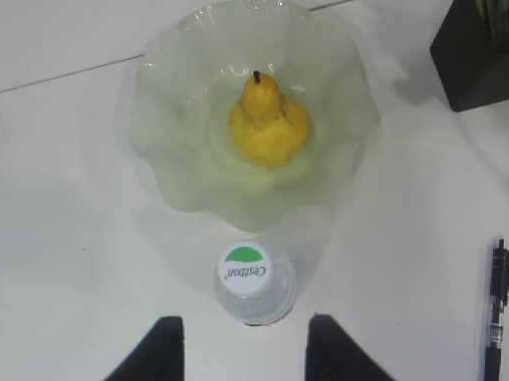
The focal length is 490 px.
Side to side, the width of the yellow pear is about 7 centimeters.
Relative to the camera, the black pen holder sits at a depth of 40 centimeters.
